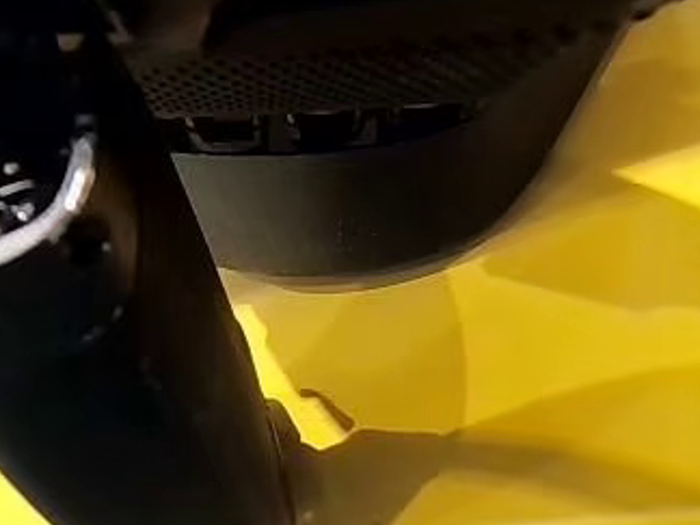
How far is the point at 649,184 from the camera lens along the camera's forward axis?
0.128 m

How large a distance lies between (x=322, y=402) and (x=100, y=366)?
0.206 feet

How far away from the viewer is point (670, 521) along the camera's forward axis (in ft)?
0.274

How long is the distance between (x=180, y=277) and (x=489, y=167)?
77mm

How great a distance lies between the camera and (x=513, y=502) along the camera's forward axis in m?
0.091

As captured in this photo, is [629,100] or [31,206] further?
[629,100]

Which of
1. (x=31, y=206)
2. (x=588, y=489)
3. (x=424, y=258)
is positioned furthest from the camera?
(x=424, y=258)

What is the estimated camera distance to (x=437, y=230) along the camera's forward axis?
0.412ft

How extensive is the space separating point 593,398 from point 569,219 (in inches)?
1.57

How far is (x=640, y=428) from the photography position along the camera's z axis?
9.5 cm

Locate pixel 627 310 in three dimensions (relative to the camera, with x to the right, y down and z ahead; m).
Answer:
(0.044, 0.008, 0.111)

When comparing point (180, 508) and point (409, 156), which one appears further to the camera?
point (409, 156)

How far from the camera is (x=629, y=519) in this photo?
0.085 m

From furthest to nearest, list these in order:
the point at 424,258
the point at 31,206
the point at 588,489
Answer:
1. the point at 424,258
2. the point at 588,489
3. the point at 31,206

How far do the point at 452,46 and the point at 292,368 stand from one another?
0.262 feet

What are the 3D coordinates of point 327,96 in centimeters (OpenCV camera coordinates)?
(-0.3, -1.6, 6.7)

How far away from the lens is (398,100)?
0.070 meters

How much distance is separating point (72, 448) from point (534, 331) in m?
0.079

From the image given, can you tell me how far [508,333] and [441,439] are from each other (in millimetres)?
24

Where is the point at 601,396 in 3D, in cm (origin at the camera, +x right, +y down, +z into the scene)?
(3.7, 2.0, 10.1)

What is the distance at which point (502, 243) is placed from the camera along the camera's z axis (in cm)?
13.1

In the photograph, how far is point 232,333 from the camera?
0.231ft
